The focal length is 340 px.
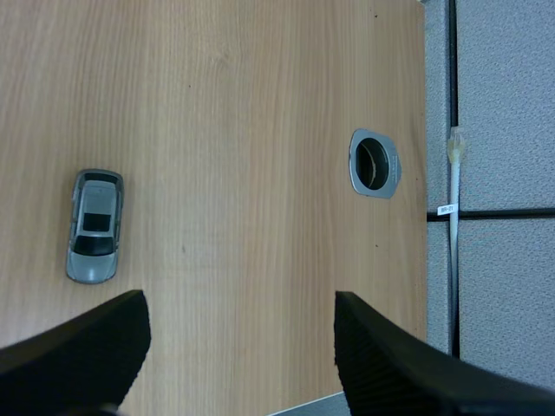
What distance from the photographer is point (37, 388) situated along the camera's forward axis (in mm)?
64

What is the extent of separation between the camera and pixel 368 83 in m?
0.371

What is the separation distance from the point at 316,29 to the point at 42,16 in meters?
0.230

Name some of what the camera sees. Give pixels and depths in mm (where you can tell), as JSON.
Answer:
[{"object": "grey cable grommet", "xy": [375, 164]}, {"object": "silver car", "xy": [94, 224], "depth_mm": 191}]

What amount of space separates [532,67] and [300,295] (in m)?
0.343

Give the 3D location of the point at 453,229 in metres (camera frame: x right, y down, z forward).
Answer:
(0.213, 0.022, 0.411)

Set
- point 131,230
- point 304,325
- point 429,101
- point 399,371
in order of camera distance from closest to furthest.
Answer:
point 399,371 → point 131,230 → point 304,325 → point 429,101

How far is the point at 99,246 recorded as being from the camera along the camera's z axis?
19.4cm

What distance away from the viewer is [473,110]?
39.9 cm

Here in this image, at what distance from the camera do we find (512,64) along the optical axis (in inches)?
14.43

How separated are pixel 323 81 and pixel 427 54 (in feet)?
0.658

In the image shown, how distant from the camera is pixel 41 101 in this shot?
0.197 meters

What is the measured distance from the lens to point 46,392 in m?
0.066

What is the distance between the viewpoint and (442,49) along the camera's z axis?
0.422 m

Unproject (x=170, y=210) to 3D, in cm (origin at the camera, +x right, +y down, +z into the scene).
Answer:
(-7.8, -0.1, 23.9)

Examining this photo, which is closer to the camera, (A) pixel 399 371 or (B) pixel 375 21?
(A) pixel 399 371

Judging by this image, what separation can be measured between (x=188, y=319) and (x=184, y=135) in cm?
13.4
